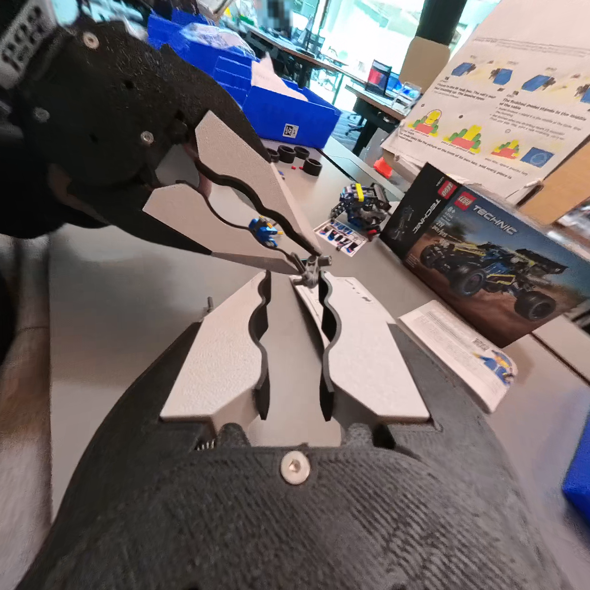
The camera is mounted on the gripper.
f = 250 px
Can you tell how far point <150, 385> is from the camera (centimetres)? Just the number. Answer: 7.0
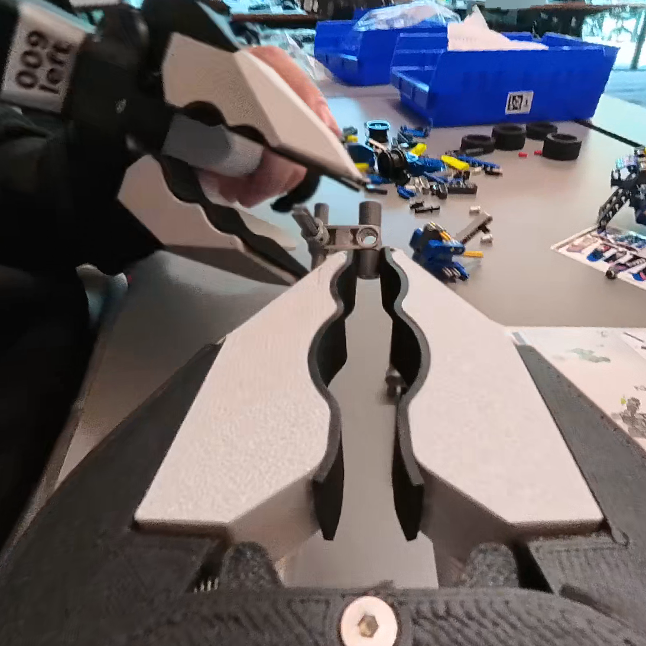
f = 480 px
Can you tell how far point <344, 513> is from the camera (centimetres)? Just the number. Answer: 19.7
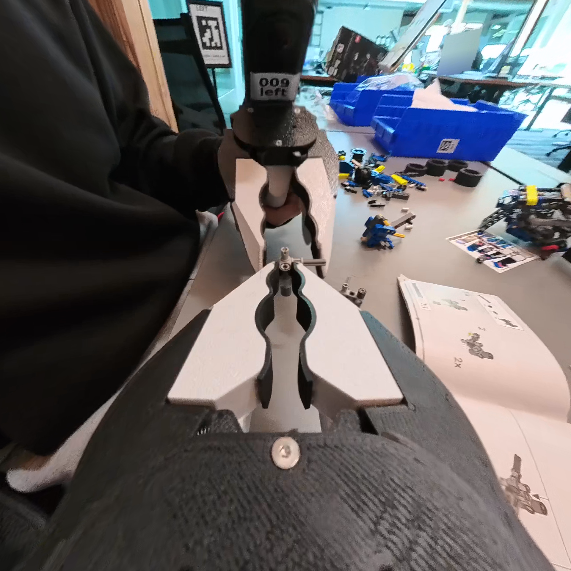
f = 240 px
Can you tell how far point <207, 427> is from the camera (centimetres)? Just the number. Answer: 6.0
